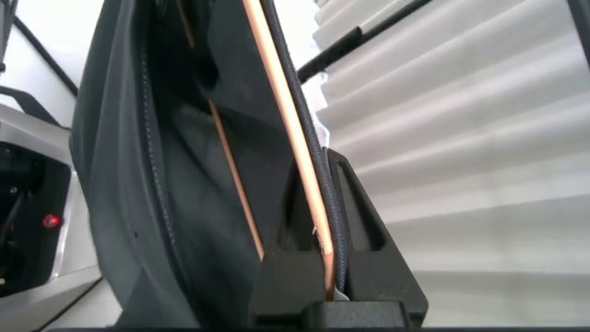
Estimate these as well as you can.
How far are the spot at column 560, row 195 and the spot at column 353, row 143 from each other? (in cm) Answer: 81.2 cm.
How far are the spot at column 461, row 57 and the spot at column 449, row 244 from each other? (in cm) Answer: 71.1 cm.
How far are the spot at column 57, row 26 and the spot at column 441, row 92 from each other? (in cm) Answer: 138.5 cm.
What distance is the spot at column 560, row 195 from the camera at? (in cm) Answer: 83.3 cm.
What's the camera's distance to the spot at column 57, row 26? (in cm) Answer: 95.9 cm.
What depth would a depth sensor at the camera report for the spot at column 441, row 92? (in cm) Answer: 119.2 cm.
Along the viewing direction, how far away is the spot at column 353, row 143? (in cm) Answer: 147.6 cm.
From this vantage point, how far off is the spot at column 461, row 57? (in cm) Answer: 114.5 cm.
